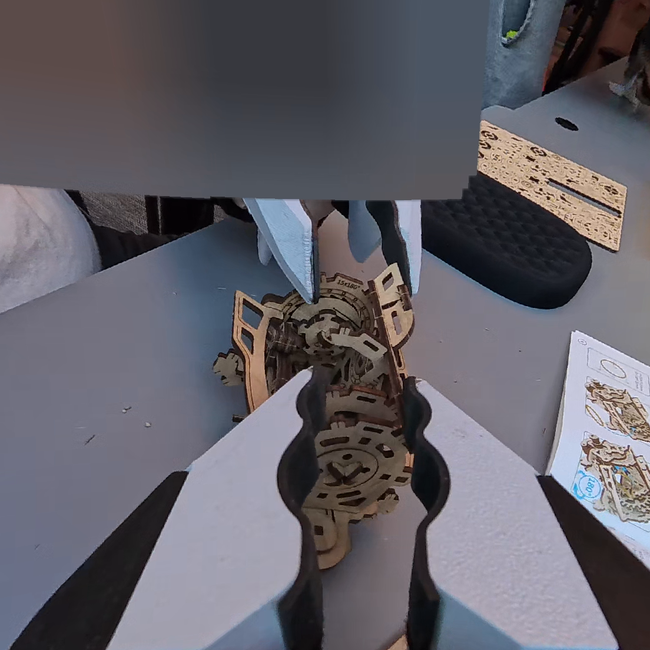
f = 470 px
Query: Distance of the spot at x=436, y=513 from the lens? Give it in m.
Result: Somewhere near 0.086 metres.
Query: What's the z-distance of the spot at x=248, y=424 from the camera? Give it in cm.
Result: Maybe 10.9 centimetres.
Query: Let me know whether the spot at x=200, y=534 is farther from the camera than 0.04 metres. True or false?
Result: True
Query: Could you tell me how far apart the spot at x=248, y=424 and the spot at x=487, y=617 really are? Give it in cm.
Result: Approximately 6.7 centimetres.
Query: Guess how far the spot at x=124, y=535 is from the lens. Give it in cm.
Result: 7.9 centimetres, roughly.
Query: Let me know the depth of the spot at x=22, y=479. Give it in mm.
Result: Estimated at 185 millimetres.
